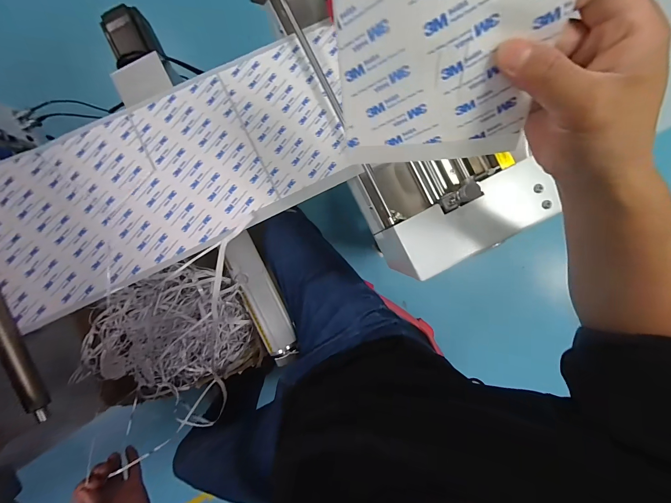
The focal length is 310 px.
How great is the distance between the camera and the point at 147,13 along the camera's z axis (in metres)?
1.612

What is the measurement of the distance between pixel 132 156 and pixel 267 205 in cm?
18.1

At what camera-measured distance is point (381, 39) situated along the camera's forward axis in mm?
179

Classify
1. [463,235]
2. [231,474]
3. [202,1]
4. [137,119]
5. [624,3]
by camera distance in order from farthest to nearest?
[202,1] > [231,474] > [137,119] > [463,235] > [624,3]

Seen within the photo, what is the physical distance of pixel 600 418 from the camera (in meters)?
0.225

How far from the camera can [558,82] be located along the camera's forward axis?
167mm

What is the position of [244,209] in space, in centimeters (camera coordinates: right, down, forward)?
(-11.9, -5.5, 40.2)

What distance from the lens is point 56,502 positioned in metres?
0.621

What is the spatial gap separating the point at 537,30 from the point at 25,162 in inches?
21.25

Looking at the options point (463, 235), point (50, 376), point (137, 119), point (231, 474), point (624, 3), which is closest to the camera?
point (624, 3)

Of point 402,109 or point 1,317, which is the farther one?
point 1,317

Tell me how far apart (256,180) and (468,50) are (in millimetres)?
289

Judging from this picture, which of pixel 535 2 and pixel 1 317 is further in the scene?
pixel 1 317

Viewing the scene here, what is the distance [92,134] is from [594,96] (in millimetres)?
506

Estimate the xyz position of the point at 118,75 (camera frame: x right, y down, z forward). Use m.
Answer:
(-0.413, -0.334, 0.585)

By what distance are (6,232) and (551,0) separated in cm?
56.9

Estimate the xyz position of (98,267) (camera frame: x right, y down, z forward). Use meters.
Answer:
(-0.292, 0.019, 0.380)

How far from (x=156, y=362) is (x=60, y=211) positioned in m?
0.387

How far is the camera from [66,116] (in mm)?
1196

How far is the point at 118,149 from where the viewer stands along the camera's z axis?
0.392 m

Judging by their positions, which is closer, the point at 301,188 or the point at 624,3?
the point at 624,3

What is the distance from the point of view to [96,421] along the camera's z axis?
2.248ft

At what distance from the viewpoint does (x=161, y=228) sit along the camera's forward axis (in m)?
0.392
